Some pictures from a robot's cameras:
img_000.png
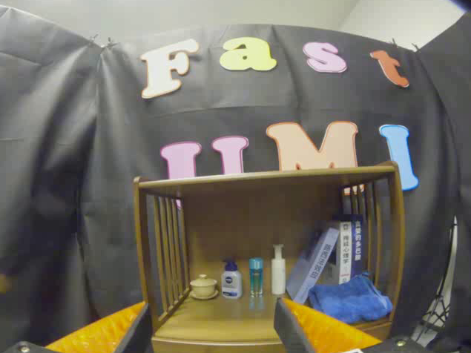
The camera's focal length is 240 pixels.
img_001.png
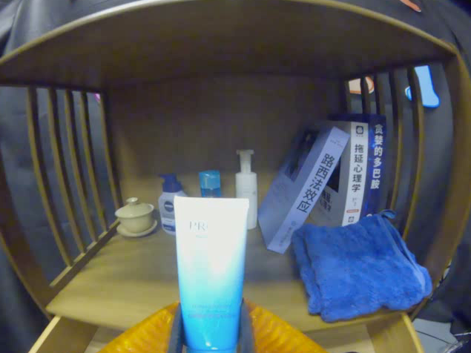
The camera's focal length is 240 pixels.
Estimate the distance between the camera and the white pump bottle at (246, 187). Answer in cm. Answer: 46.1 centimetres from the camera.
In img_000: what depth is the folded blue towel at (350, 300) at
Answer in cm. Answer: That's 43.8 centimetres.
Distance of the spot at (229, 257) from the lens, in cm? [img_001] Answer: Depth: 11.8 centimetres.
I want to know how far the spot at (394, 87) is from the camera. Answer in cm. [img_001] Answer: The spot at (394, 87) sits about 31.1 centimetres away.
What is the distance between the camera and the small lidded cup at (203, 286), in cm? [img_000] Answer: The depth is 69.5 centimetres.
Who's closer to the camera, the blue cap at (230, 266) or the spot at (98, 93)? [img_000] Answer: The blue cap at (230, 266) is nearer the lens.
